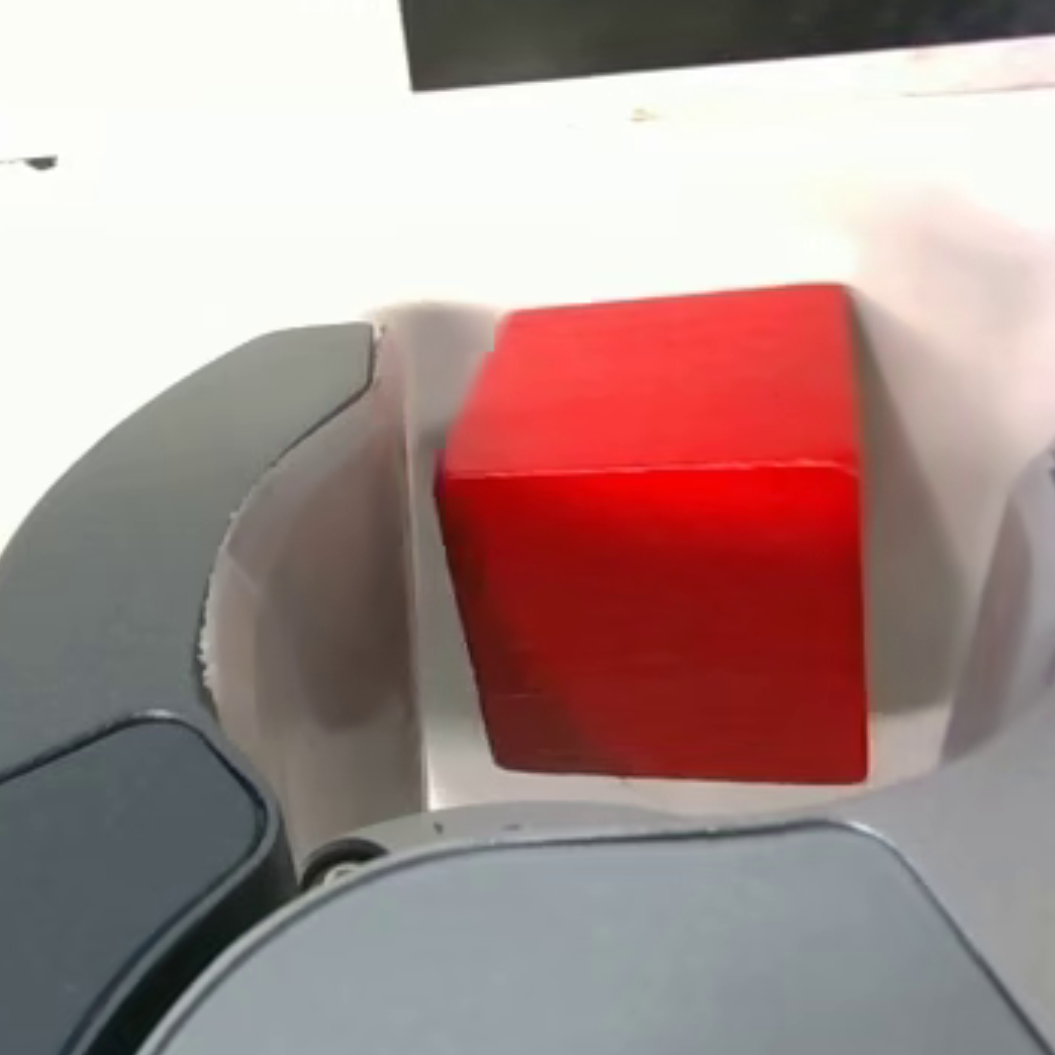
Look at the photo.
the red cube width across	39 mm
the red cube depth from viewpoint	111 mm
